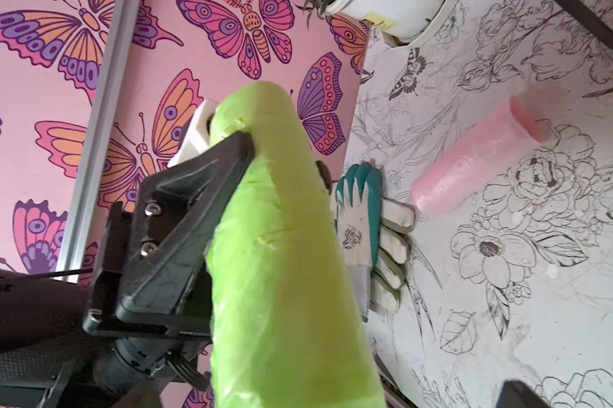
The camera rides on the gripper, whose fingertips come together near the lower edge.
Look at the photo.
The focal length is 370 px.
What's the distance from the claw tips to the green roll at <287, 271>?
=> 4.0 centimeters
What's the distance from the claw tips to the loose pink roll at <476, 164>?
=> 32.2 centimeters
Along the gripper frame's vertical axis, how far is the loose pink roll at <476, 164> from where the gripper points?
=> down: 5.1 centimeters
